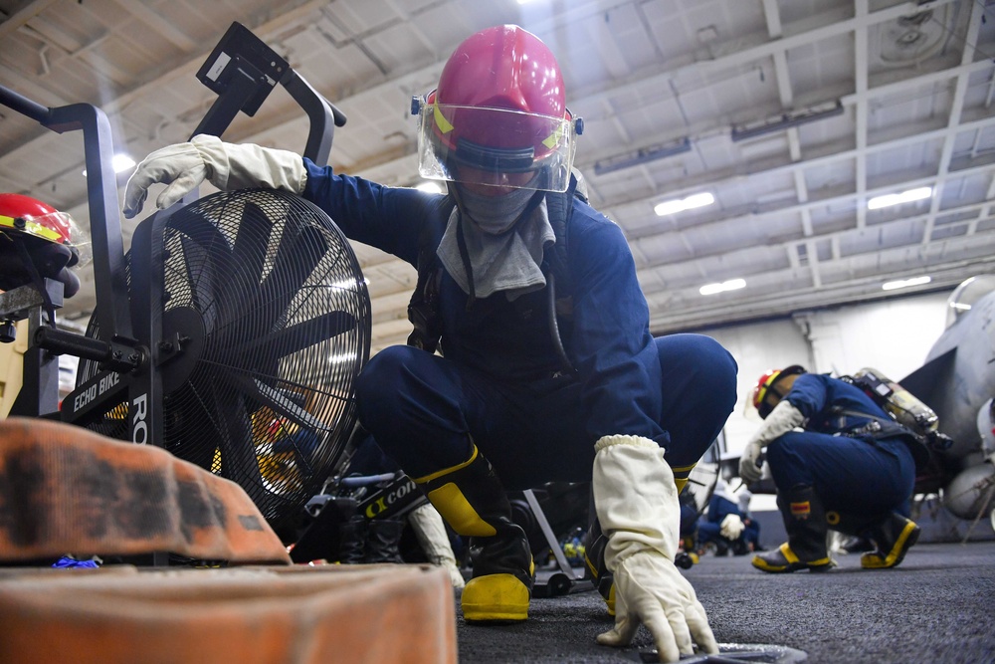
The vector from the breathing apparatus backpack @ [902, 410] to the black work boot @ [488, 540] has a length of 2.5 meters.
A ruler laid along the breathing apparatus backpack @ [902, 410] would read about 0.5 meters.
The longest side of the helmet face shield @ [494, 146] is approximately 0.3 meters.
